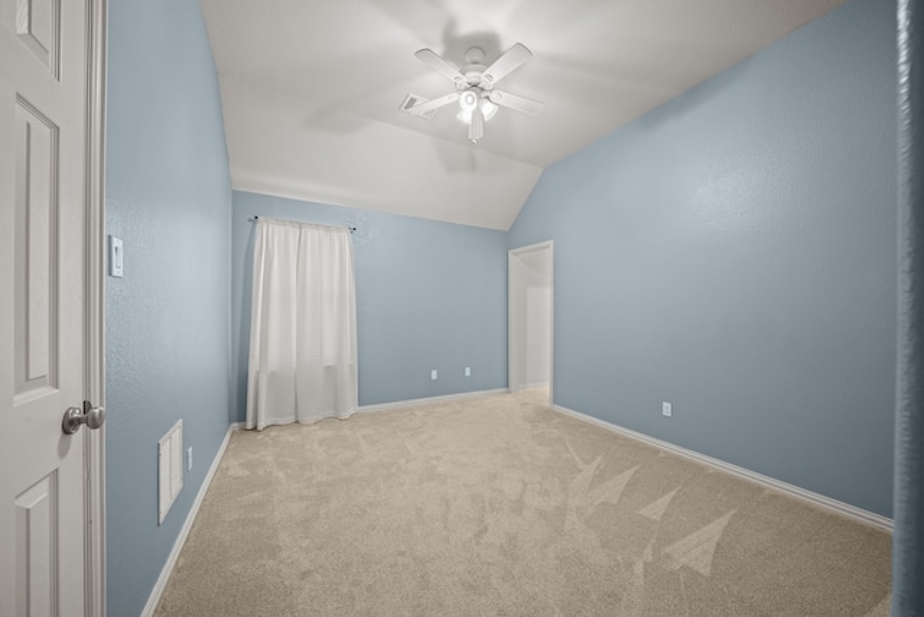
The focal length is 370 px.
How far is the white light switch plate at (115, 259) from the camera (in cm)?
113.0
